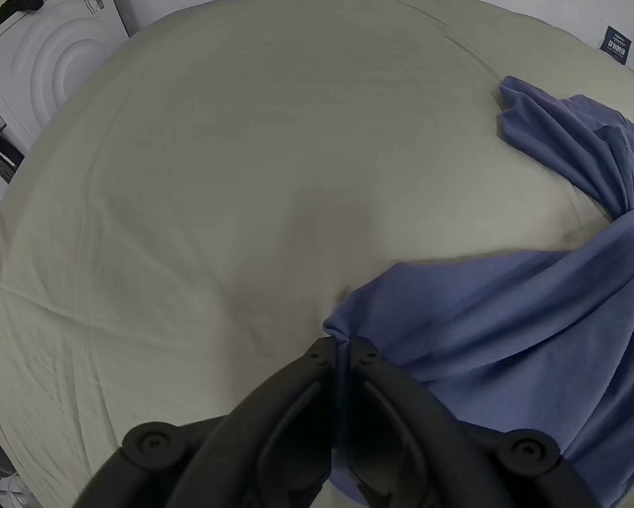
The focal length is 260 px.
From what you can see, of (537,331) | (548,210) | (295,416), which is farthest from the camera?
(548,210)

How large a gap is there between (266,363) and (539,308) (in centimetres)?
13.8

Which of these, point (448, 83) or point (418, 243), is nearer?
point (418, 243)

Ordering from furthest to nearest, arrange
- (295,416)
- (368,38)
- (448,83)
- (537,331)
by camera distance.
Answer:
(368,38), (448,83), (537,331), (295,416)

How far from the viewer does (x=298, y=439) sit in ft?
0.22

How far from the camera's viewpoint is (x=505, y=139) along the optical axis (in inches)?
5.81

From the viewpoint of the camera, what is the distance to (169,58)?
0.30m

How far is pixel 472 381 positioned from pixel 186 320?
142 millimetres

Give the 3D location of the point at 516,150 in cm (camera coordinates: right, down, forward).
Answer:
(14.6, -7.4, 14.4)

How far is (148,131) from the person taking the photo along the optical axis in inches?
8.07

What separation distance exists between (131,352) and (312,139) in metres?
0.18

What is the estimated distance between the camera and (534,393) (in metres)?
0.09

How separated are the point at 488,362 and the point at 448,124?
16.0cm

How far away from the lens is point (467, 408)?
0.295 feet

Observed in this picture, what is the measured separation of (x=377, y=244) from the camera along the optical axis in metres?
0.13

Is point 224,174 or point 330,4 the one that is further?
point 330,4

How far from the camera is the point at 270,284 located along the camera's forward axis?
128 millimetres

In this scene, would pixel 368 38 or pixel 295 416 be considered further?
pixel 368 38

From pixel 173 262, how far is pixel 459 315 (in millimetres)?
155

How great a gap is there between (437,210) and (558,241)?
84 millimetres

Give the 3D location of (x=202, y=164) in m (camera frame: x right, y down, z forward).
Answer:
(-0.084, -0.063, 0.171)

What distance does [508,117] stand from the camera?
148 mm

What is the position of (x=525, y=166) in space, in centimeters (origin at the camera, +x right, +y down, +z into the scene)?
(14.6, -6.0, 13.7)
